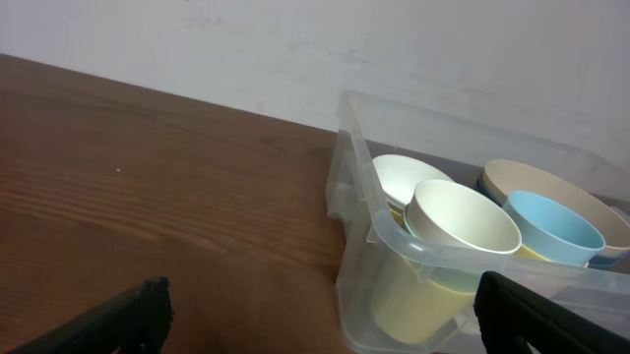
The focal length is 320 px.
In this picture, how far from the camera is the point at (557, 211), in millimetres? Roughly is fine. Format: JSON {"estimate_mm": 284}
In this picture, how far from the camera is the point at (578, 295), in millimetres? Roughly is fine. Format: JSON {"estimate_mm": 200}
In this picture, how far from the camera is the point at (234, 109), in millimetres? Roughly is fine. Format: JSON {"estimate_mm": 600}
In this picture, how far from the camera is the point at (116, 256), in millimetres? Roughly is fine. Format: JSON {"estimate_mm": 279}
